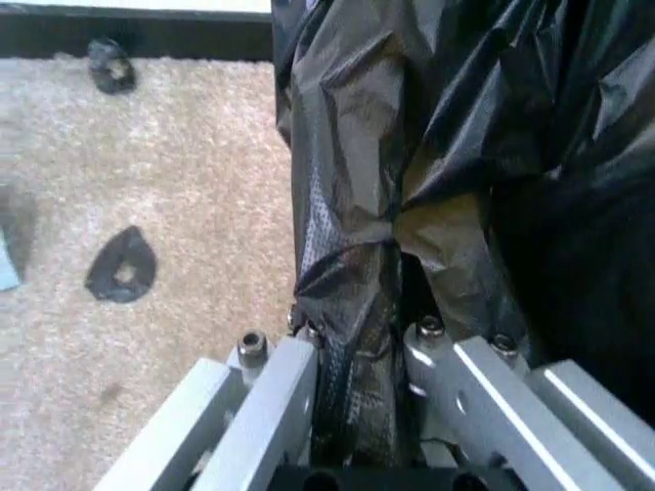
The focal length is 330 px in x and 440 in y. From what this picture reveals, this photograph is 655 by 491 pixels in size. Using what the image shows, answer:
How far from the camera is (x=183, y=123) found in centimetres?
39.5

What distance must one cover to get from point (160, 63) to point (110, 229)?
0.568 ft

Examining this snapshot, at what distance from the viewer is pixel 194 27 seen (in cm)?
39.3

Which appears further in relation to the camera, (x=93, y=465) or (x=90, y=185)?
(x=90, y=185)

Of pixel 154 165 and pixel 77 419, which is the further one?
pixel 154 165

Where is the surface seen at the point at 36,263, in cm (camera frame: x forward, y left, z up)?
(33.1, 29.4, -1.1)

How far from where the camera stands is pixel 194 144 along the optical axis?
388mm

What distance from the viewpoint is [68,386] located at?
30.2 centimetres

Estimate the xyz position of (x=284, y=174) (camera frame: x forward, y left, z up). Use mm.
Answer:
(388, 51, 65)

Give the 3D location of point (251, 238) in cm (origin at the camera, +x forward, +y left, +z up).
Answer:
(36.1, 8.3, 0.8)

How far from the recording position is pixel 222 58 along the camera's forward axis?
42.2cm

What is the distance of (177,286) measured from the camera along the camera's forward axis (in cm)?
33.9

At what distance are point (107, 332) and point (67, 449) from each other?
0.079 metres

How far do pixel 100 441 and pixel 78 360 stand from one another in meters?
0.062

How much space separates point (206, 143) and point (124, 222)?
0.110m

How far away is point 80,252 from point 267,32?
10.99 inches

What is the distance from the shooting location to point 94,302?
0.326 metres

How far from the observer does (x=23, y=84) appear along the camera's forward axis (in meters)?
0.386

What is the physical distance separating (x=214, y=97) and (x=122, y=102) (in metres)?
0.108

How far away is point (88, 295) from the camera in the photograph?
0.327 metres

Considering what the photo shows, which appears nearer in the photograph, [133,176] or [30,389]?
[30,389]
